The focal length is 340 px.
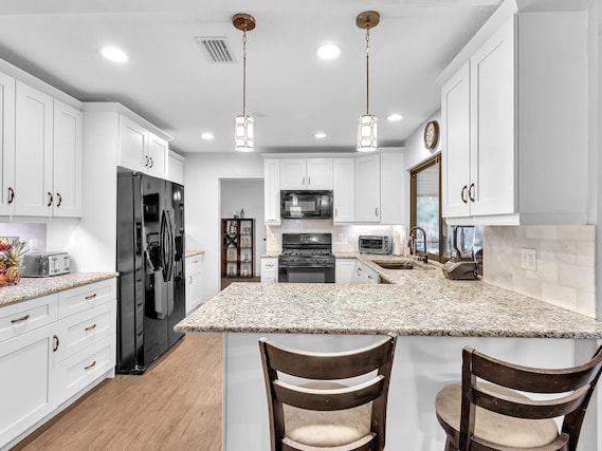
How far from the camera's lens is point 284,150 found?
5.05m

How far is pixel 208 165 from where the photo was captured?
5.34 m

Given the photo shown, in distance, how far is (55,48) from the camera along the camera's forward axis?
2.14 m

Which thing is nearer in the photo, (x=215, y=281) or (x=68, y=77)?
(x=68, y=77)

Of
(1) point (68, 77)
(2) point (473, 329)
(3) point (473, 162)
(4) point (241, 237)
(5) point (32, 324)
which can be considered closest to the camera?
(2) point (473, 329)

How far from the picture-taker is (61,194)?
2698mm

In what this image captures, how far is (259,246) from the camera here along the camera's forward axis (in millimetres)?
8386

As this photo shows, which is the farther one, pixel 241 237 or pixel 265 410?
pixel 241 237

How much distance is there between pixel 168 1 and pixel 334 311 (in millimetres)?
1554

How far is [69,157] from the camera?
2782 millimetres

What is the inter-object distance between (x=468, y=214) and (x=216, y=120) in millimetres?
2767

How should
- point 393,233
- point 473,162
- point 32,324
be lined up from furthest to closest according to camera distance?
point 393,233 > point 32,324 > point 473,162

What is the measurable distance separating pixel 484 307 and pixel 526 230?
58 centimetres

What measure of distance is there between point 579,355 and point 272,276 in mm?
3644

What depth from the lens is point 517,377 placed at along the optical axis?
3.09 ft

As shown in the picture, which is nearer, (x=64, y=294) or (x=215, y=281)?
(x=64, y=294)

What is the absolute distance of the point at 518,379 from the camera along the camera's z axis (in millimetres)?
942

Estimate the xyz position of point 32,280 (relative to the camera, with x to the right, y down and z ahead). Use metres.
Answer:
(-1.95, 0.40, 2.47)

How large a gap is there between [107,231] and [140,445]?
5.53 feet

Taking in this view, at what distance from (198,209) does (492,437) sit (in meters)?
4.90

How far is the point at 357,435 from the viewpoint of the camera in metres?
1.07

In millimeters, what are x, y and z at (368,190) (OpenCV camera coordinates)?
(938, -484, 4747)

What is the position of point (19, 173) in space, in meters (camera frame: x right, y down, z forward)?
(-1.92, -0.35, 2.32)
